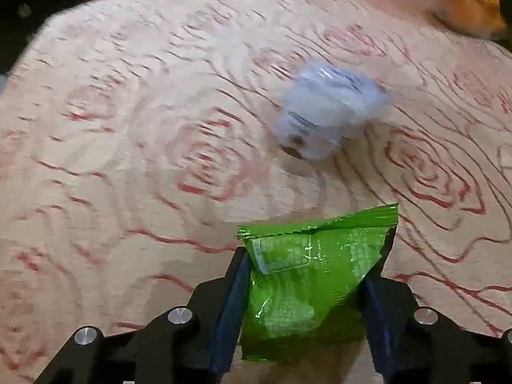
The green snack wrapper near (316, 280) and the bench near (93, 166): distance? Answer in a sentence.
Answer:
I'd say 165 mm.
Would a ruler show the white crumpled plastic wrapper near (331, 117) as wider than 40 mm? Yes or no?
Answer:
Yes
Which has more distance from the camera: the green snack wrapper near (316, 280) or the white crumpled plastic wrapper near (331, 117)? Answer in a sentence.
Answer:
The white crumpled plastic wrapper, it's more distant.
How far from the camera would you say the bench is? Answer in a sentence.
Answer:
Its depth is about 180 mm.
